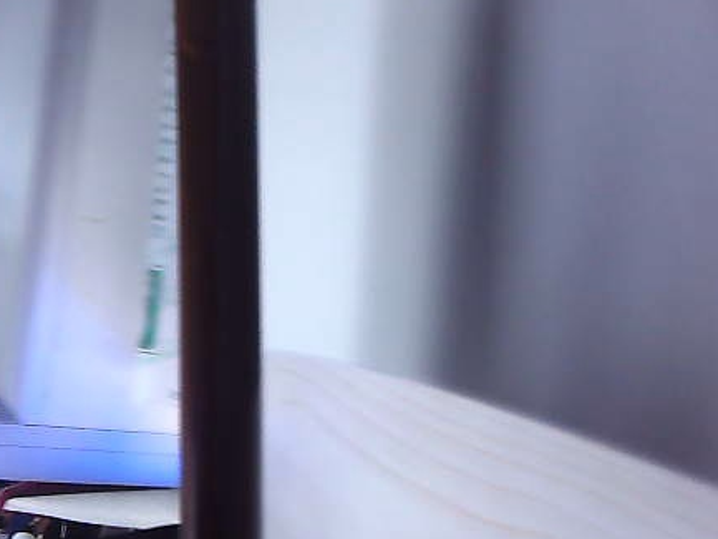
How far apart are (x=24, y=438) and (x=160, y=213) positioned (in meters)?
0.226

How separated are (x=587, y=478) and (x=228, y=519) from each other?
0.423 feet

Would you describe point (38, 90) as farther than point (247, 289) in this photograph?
Yes

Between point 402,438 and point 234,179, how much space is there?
0.718 feet

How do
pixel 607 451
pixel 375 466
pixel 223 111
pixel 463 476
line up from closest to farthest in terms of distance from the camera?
pixel 223 111 < pixel 607 451 < pixel 463 476 < pixel 375 466

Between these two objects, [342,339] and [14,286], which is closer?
[342,339]

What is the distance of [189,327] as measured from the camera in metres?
0.089

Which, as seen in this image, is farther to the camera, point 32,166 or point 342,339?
point 32,166

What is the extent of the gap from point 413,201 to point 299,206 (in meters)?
0.080

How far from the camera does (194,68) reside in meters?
0.088

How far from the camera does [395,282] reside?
0.635ft

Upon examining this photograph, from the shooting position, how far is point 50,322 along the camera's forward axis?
59.4cm

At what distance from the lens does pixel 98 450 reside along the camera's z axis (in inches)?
24.16

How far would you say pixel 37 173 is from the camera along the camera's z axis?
0.600 metres

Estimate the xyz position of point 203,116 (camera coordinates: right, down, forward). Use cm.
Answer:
(-1.8, -1.8, 8.8)

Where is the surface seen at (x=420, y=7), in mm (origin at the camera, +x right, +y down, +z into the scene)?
(16, -67, 195)

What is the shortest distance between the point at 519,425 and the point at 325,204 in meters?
0.089

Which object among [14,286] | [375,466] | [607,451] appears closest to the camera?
[607,451]

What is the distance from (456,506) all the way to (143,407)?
43.6 cm

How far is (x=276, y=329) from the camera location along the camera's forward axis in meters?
0.270

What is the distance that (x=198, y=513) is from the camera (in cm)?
8.9

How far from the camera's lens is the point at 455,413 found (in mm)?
256

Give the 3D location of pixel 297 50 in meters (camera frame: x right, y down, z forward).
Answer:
(-0.023, -0.081, 0.278)
